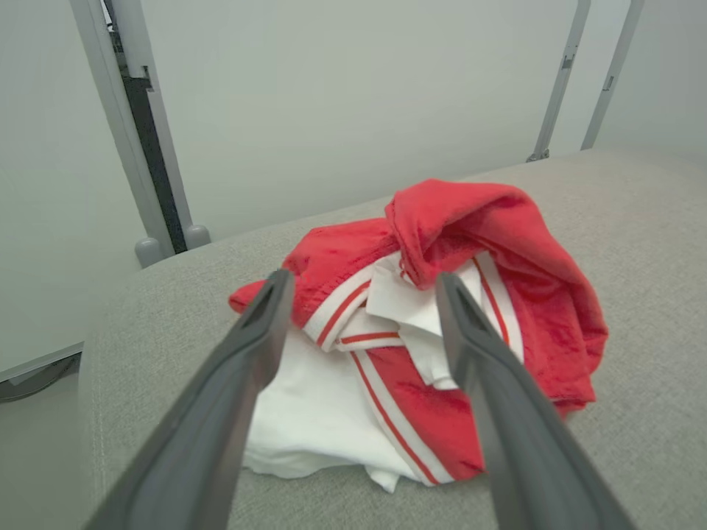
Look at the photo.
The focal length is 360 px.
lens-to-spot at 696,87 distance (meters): 0.72
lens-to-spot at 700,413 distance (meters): 0.22
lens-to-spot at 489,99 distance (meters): 0.89
